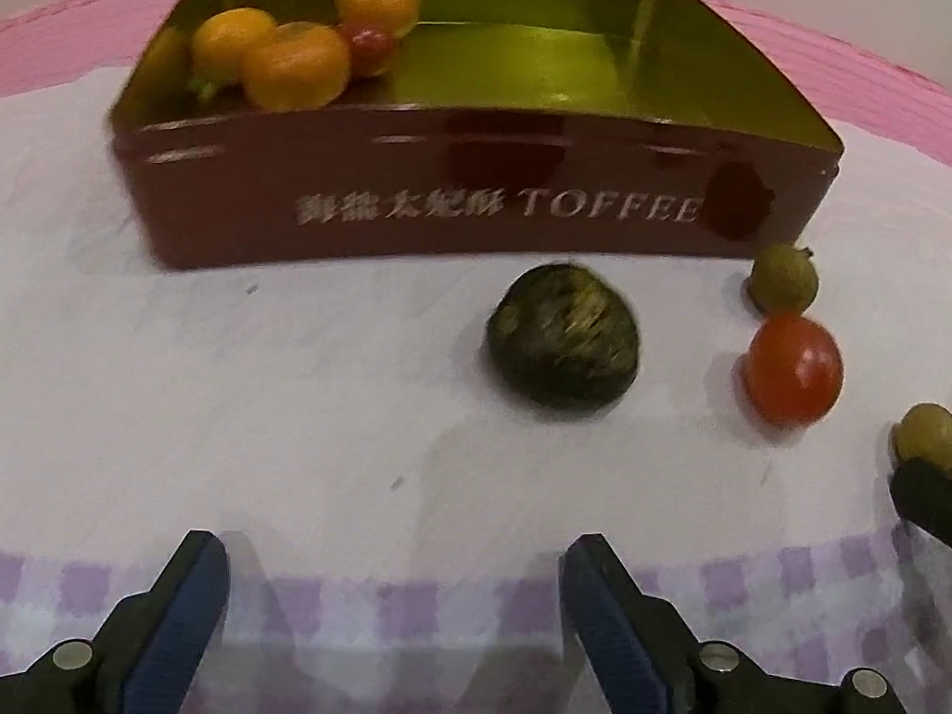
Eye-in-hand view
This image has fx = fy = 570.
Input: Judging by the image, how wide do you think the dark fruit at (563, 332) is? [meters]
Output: Approximately 0.037 meters.
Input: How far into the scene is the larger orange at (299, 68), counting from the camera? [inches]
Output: Approximately 7.3 inches.
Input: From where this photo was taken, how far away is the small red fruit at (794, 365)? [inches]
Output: Approximately 4.9 inches.
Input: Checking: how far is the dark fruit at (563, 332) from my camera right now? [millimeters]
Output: Approximately 126 millimeters.
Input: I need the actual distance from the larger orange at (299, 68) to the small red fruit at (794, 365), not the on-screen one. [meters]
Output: Approximately 0.190 meters.
